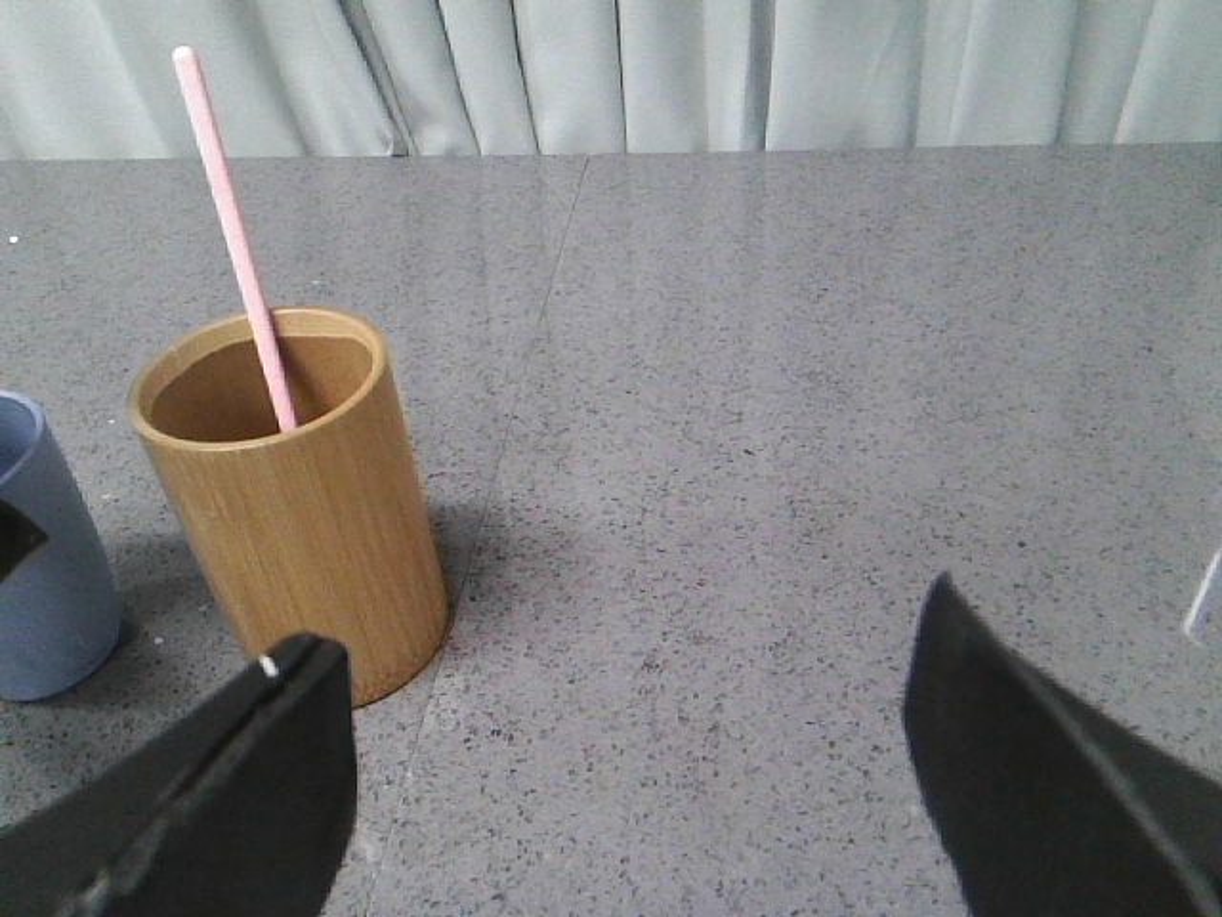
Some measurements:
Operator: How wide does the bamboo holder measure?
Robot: 8 cm
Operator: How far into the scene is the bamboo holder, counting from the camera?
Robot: 30 cm
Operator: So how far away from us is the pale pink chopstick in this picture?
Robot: 31 cm
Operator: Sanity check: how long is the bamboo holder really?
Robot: 15 cm
